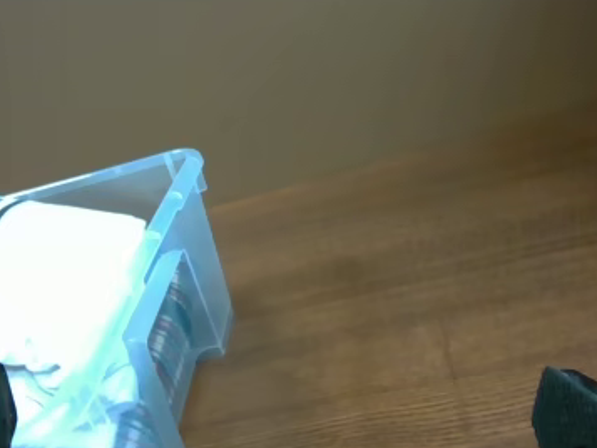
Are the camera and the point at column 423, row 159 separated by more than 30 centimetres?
yep
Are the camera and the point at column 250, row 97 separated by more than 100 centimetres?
nope
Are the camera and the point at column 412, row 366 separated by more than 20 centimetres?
yep
